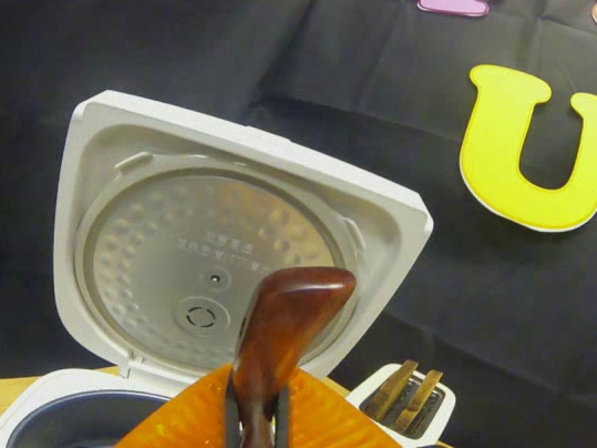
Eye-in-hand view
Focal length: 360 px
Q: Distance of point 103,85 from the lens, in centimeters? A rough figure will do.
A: Estimated at 59 cm.
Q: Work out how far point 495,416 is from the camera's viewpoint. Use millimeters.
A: Somewhere near 501 mm.
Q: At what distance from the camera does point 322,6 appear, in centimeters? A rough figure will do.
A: Maybe 72 cm.
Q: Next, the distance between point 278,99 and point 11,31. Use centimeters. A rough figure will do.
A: About 60 cm.
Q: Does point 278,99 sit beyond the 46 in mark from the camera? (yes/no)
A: no
